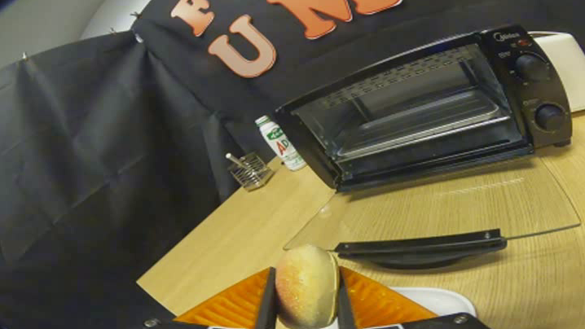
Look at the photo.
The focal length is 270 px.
Is the black toaster oven at (429, 111) at less than 83 cm from the camera?
1) No
2) Yes

2) Yes

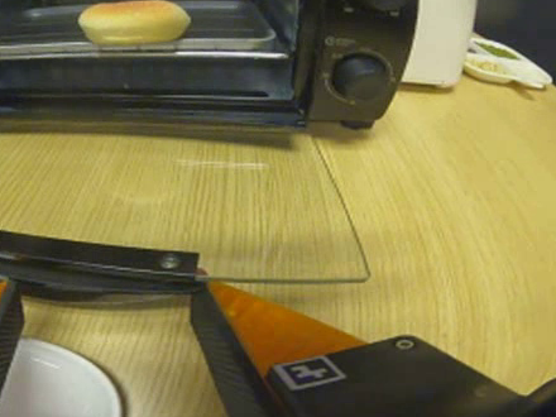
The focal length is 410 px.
Is point (286, 265) at less than 43 cm from the camera?
1) Yes
2) No

1) Yes

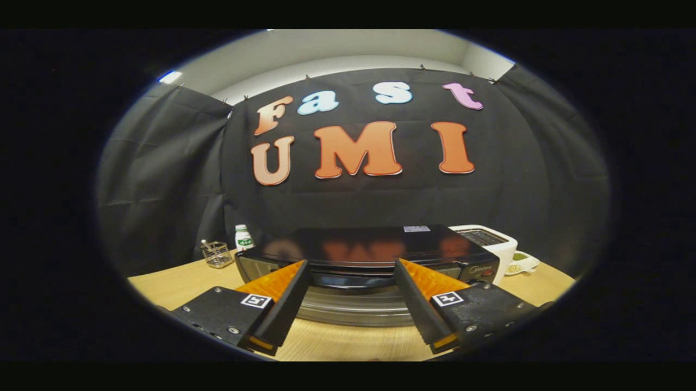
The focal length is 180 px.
Is the small white bottle at (243, 237) at less than 100 cm from the camera?
1) Yes
2) No

1) Yes

